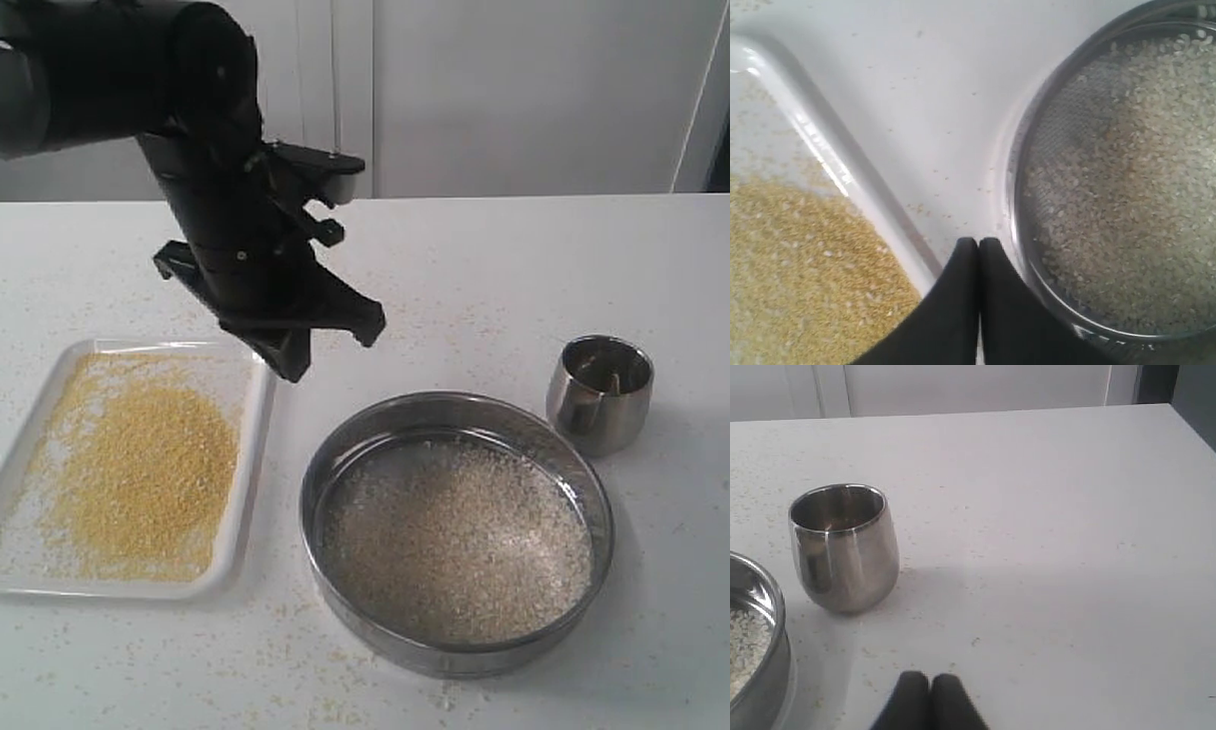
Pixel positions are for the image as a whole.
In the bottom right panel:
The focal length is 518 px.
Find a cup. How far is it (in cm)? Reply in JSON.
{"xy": [844, 547], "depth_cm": 35.1}
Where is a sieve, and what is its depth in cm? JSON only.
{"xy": [763, 690], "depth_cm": 29.0}
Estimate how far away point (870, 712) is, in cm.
31.9
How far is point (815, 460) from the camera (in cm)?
61.5
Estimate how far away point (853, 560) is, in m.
0.358
